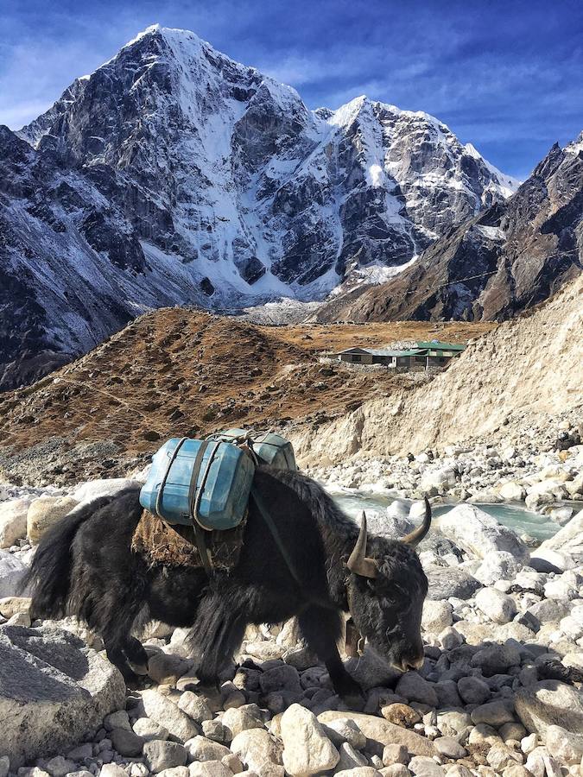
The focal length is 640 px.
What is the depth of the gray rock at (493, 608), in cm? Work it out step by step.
Opposite edges: (475, 594), (516, 614)
True span ≈ 37.3 cm
Apparent span = √((516 − 475)² + (614 − 594)²) = 46 px
Depth = focal length × true span ÷ apparent span = 640 × 37.3 ÷ 46 = 519.0 cm
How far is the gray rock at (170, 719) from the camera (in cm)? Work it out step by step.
Opposite edges: (141, 693), (194, 736)
True span ≈ 37.9 cm
Apparent span = √((194 − 141)² + (736 − 693)²) = 68 px
Depth = focal length × true span ÷ apparent span = 640 × 37.9 ÷ 68 = 356.7 cm
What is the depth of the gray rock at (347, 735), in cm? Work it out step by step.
Opposite edges: (336, 719), (359, 750)
True span ≈ 21.0 cm
Apparent span = √((359 − 336)² + (750 − 719)²) = 39 px
Depth = focal length × true span ÷ apparent span = 640 × 21.0 ÷ 39 = 344.6 cm
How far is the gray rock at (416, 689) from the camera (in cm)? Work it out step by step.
Opposite edges: (400, 677), (436, 707)
True span ≈ 29.6 cm
Apparent span = √((436 − 400)² + (707 − 677)²) = 47 px
Depth = focal length × true span ÷ apparent span = 640 × 29.6 ÷ 47 = 403.1 cm
